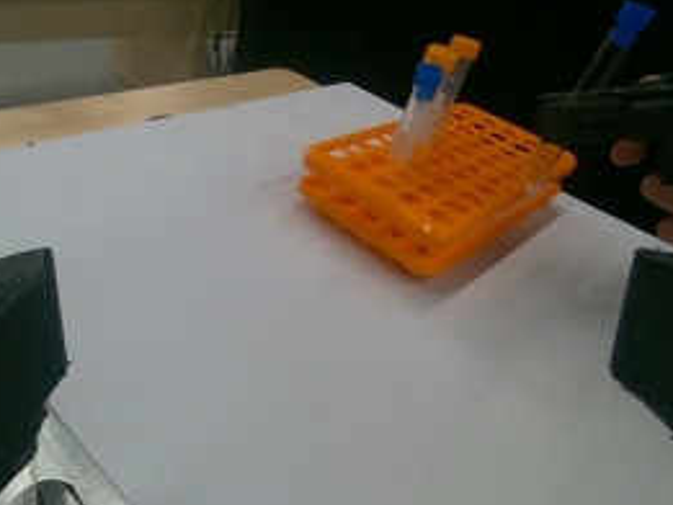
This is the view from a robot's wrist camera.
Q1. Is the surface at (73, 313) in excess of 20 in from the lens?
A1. no

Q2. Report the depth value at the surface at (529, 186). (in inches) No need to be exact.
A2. 17 in

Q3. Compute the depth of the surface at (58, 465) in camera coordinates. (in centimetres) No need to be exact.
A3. 14 cm

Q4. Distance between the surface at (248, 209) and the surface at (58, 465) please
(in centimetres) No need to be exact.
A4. 28 cm

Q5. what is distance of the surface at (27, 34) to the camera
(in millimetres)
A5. 1429 mm

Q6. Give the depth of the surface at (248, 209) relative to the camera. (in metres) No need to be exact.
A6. 0.40 m

